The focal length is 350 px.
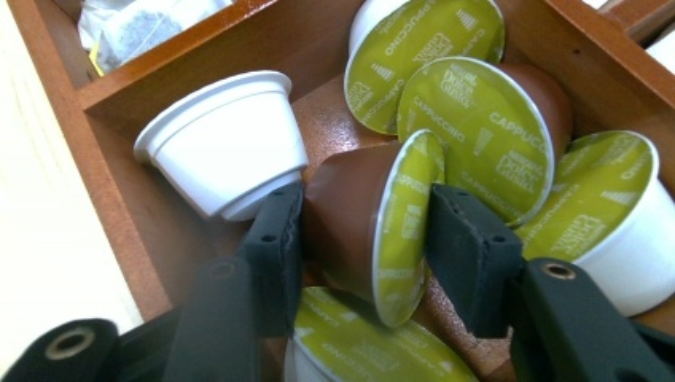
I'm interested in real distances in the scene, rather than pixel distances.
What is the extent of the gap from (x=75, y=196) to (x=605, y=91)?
0.187 meters

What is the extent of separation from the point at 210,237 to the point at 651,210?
0.418 feet

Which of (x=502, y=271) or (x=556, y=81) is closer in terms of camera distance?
(x=502, y=271)

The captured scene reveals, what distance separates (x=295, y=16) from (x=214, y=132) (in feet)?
0.152

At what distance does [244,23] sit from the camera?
99 millimetres

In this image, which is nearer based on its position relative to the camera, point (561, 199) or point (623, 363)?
point (623, 363)

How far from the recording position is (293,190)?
3.53 inches

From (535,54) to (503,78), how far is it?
0.031 m

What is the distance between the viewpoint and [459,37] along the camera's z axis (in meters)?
0.105

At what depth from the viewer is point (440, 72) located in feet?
0.322

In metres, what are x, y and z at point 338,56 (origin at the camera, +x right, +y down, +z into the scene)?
(0.001, -0.053, 0.135)

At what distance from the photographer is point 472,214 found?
0.074m

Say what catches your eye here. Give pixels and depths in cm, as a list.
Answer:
- white capsule (226, 152): 9.3 cm
- brown coffee capsule (351, 215): 7.6 cm

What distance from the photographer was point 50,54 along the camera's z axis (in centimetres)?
9.8

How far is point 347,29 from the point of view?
0.125m

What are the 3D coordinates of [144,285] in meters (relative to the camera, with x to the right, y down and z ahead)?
(-0.043, 0.021, 0.076)

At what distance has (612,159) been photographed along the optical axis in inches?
3.35

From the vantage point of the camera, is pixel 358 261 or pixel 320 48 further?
pixel 320 48
